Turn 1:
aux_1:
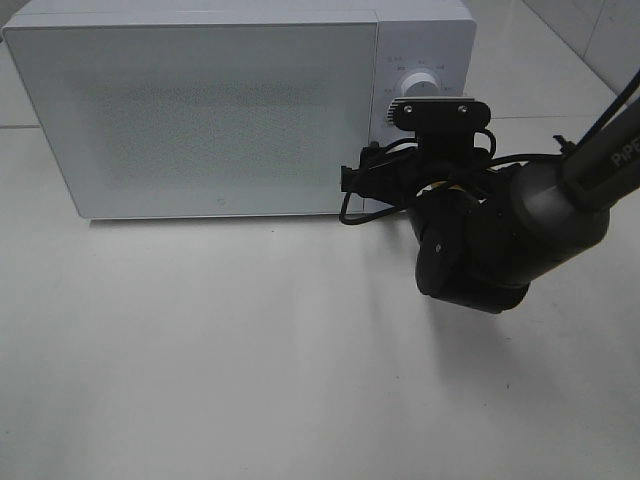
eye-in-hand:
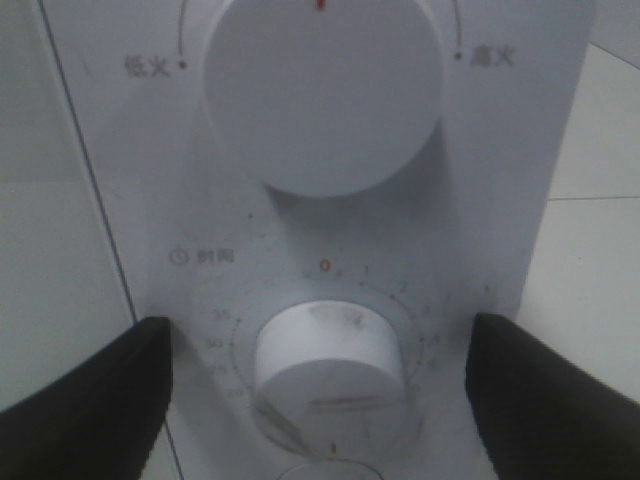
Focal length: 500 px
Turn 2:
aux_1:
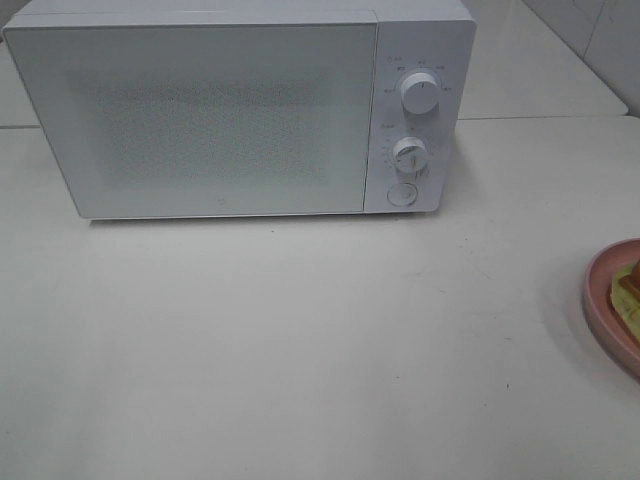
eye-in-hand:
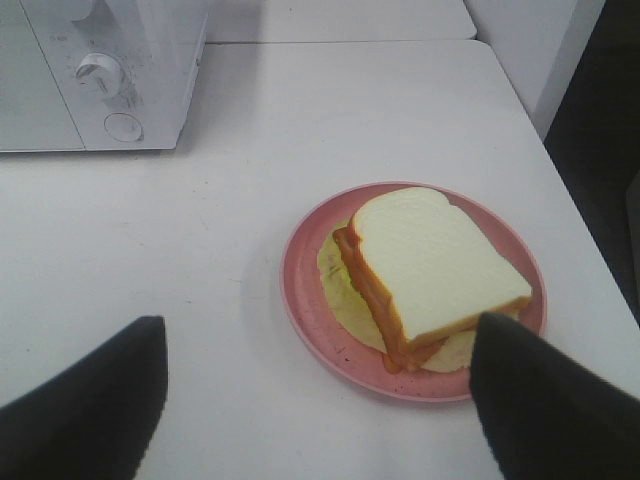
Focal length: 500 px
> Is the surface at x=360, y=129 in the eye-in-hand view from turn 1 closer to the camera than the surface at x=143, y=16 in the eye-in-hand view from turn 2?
Yep.
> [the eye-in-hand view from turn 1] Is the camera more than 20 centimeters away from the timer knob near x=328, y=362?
Nope.
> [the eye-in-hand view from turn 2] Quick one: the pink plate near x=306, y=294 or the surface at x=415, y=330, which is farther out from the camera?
The pink plate near x=306, y=294.
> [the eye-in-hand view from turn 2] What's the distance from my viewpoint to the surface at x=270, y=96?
Roughly 62.0 centimeters.
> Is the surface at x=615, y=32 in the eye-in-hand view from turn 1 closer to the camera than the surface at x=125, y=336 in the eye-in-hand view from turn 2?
Nope.
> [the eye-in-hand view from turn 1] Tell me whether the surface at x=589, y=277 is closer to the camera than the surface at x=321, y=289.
Nope.
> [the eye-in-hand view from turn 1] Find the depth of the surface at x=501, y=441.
Roughly 10.3 centimeters.
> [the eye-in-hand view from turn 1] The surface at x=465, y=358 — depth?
Roughly 13.8 centimeters.
